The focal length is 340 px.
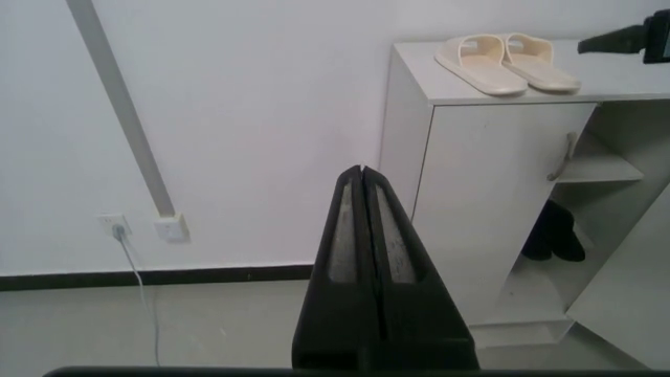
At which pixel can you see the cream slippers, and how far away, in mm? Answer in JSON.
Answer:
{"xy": [507, 61], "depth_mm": 472}

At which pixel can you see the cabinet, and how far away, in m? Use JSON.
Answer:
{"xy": [472, 157], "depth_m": 0.466}

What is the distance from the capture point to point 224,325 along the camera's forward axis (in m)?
0.894

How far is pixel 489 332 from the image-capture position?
0.895 meters

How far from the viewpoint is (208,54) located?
59.8cm

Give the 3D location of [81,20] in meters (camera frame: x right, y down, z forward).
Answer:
(-0.406, -0.279, 0.549)

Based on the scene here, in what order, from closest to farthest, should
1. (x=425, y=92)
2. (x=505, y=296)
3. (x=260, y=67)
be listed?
1. (x=425, y=92)
2. (x=260, y=67)
3. (x=505, y=296)

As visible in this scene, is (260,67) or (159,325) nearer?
(260,67)

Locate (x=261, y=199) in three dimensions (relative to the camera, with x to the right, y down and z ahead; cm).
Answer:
(-16.7, 1.5, 80.4)

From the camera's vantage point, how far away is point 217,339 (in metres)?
0.871

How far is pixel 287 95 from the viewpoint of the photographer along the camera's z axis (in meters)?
0.654

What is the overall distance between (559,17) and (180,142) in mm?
758

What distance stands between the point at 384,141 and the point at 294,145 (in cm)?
18.7

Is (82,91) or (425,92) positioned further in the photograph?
(82,91)

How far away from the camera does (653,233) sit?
587mm

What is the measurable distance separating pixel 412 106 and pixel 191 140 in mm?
456

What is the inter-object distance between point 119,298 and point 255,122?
25.90 inches

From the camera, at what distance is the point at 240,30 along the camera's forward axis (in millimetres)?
579

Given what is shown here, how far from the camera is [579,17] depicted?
0.617 m
